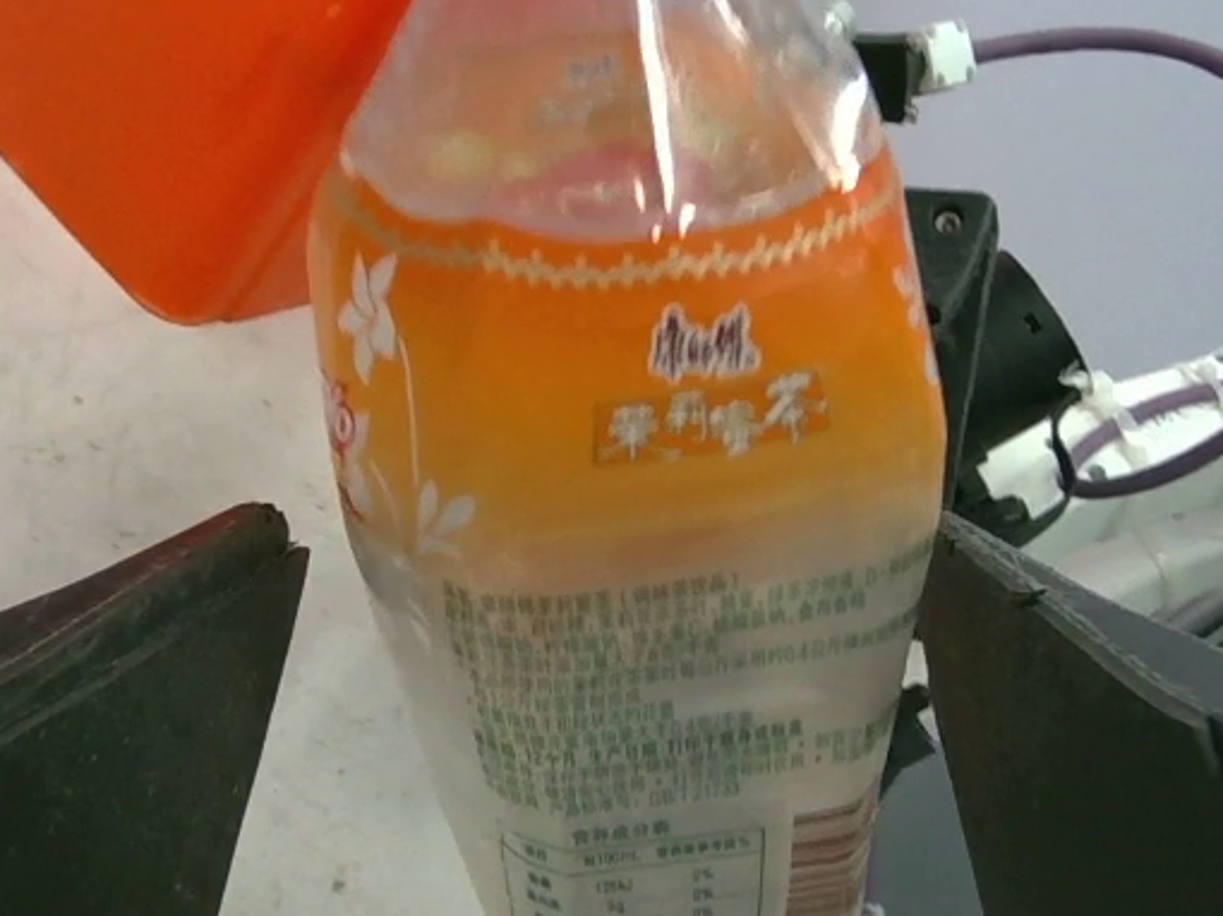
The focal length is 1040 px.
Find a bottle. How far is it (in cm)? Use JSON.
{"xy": [627, 358], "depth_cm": 10.1}
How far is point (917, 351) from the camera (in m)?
0.11
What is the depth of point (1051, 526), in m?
0.39
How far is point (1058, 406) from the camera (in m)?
0.33
